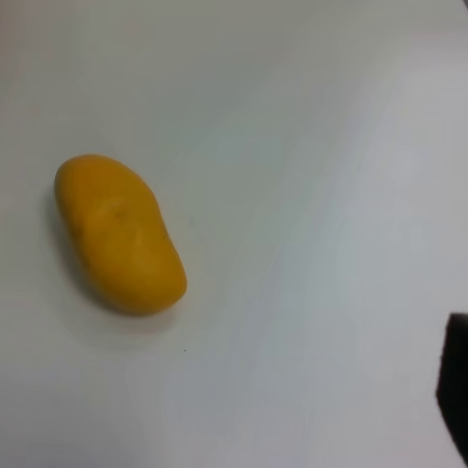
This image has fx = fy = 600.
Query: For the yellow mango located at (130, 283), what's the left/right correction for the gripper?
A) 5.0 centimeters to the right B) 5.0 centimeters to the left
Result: B) 5.0 centimeters to the left
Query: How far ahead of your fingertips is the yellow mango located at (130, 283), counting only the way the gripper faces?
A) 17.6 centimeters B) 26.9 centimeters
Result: A) 17.6 centimeters
